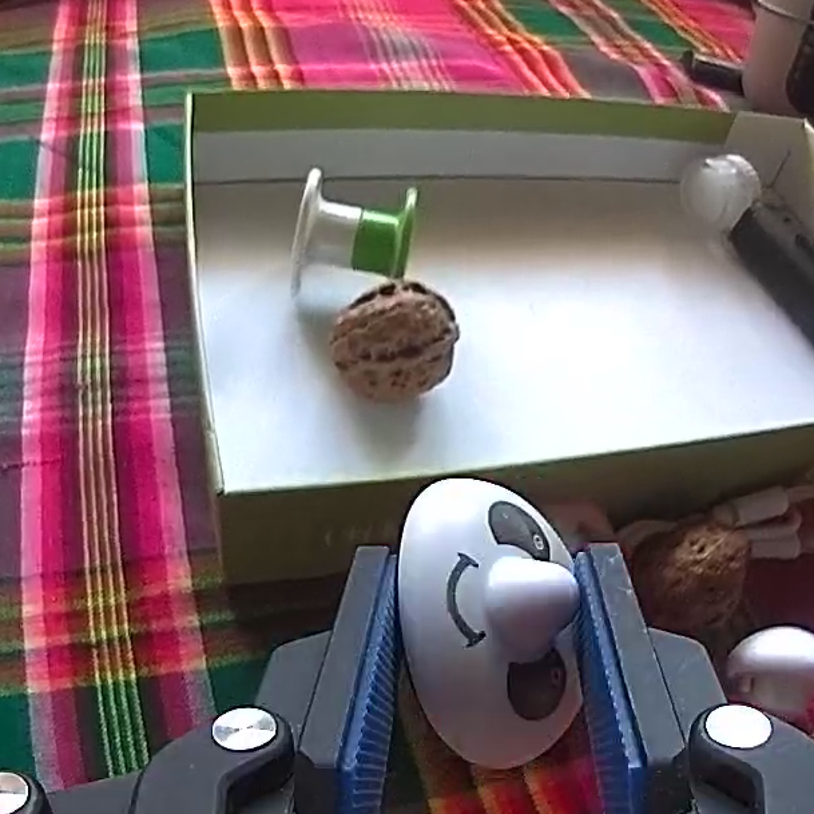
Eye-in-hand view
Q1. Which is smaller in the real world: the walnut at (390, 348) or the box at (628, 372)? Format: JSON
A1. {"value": "walnut"}

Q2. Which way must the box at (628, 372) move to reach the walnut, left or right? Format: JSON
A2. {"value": "left"}

